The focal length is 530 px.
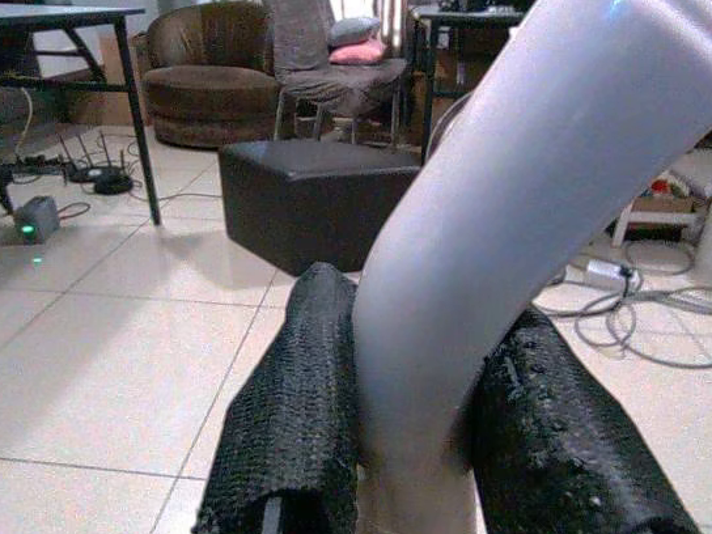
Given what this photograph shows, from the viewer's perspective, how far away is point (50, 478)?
2.732ft

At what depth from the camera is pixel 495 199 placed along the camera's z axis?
2.45 inches

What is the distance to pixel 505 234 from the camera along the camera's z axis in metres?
0.062

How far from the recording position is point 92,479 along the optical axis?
0.831m

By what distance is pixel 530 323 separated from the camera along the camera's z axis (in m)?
0.074

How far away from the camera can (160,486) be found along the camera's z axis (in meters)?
0.822

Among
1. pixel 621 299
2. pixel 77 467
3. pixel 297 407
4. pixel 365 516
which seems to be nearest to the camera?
pixel 297 407

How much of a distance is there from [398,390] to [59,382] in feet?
3.688

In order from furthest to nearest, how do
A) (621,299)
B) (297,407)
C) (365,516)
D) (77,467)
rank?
(621,299) > (77,467) > (365,516) > (297,407)

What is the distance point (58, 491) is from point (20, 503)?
0.163ft

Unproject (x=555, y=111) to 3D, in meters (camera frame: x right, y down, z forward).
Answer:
(0.023, -0.018, 0.060)

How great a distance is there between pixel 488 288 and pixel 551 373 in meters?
0.013

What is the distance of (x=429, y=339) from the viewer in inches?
2.66

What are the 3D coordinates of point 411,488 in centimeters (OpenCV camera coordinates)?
(0.8, 3.3, 8.0)

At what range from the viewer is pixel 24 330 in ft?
3.819

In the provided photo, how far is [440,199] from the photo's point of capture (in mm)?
67

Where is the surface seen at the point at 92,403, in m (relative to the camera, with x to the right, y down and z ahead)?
(-0.480, 0.248, 0.970)

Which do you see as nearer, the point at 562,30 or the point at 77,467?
the point at 562,30

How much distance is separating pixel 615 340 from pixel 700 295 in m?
0.361

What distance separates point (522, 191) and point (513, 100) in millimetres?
11

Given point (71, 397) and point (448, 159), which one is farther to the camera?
point (71, 397)

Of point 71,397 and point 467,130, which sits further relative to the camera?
point 71,397
